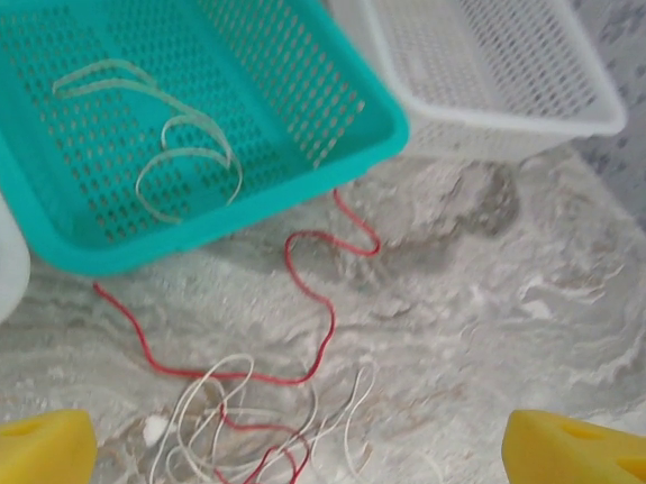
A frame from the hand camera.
What is the separation between the fingertips and the teal basket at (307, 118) in inches? Just the number. Answer: 13.2
